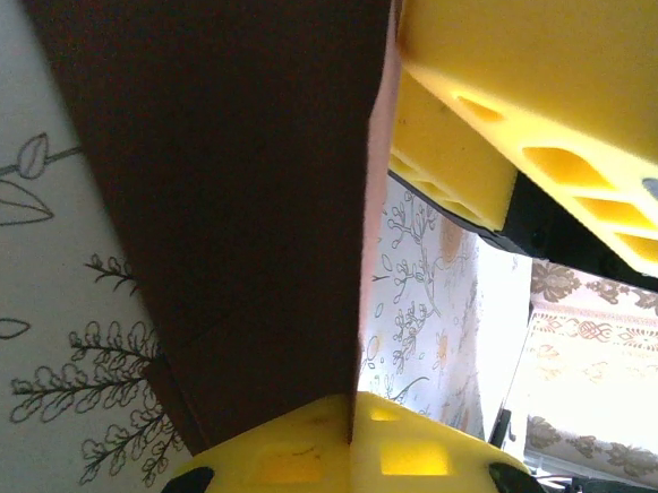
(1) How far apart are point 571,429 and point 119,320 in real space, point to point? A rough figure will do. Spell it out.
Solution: seventy-eight centimetres
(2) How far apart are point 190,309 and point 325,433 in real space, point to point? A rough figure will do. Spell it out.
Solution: three centimetres
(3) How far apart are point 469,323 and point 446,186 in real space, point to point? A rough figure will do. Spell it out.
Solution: twenty centimetres
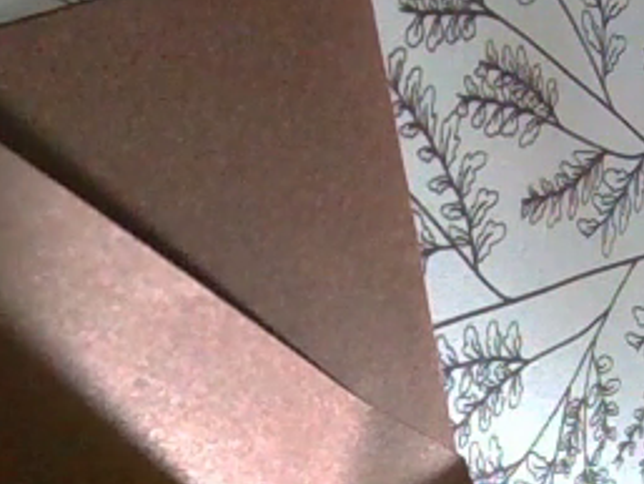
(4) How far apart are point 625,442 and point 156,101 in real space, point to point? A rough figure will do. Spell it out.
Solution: nine centimetres
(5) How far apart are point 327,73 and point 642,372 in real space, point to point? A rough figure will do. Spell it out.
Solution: seven centimetres
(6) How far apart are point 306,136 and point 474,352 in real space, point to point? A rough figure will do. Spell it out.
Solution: four centimetres
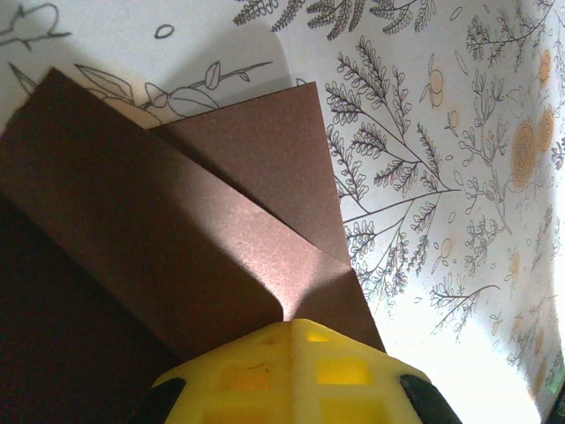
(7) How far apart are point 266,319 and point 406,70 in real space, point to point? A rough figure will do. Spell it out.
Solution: nine centimetres
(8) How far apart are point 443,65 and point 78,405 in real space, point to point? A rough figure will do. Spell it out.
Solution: fifteen centimetres
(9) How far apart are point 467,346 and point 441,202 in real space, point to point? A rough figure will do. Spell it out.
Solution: nine centimetres
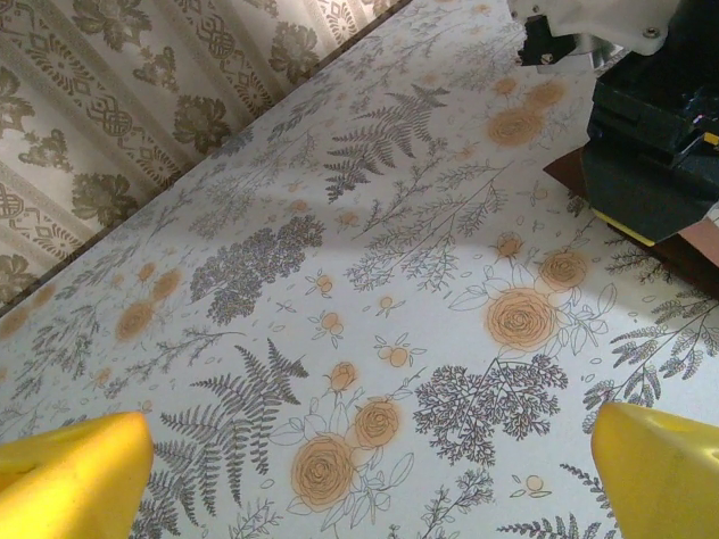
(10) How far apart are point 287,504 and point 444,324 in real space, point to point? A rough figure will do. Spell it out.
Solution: fourteen centimetres
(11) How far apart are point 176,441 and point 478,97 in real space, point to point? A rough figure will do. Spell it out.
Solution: thirty-seven centimetres
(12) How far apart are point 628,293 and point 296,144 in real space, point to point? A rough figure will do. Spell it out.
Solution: thirty-three centimetres
